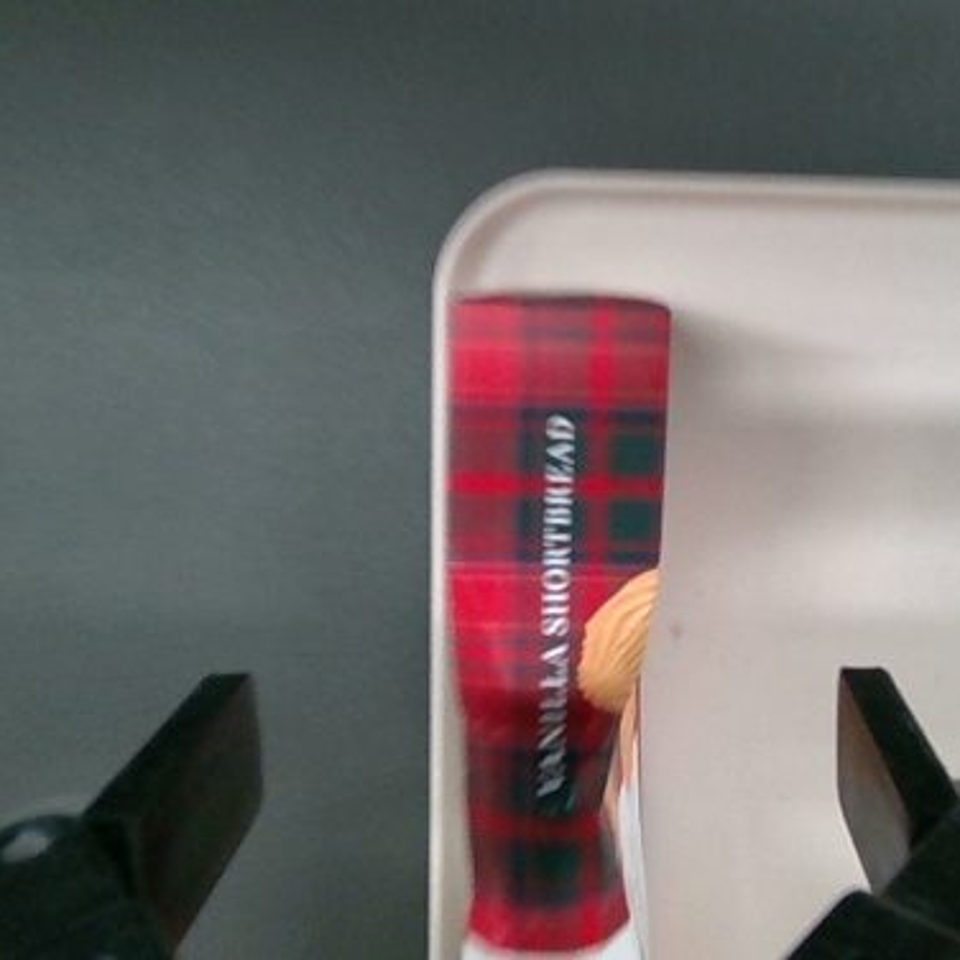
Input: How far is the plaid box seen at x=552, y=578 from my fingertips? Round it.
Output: About 1 inch.
